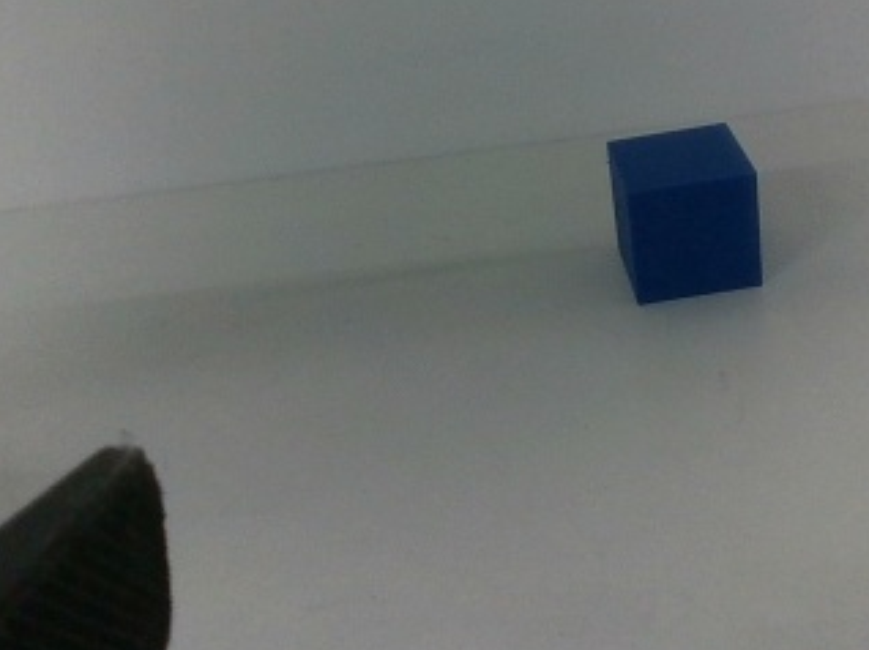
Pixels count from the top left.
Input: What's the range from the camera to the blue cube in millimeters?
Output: The blue cube lies at roughly 472 mm from the camera.
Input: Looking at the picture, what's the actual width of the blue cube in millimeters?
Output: The true width of the blue cube is 54 mm.
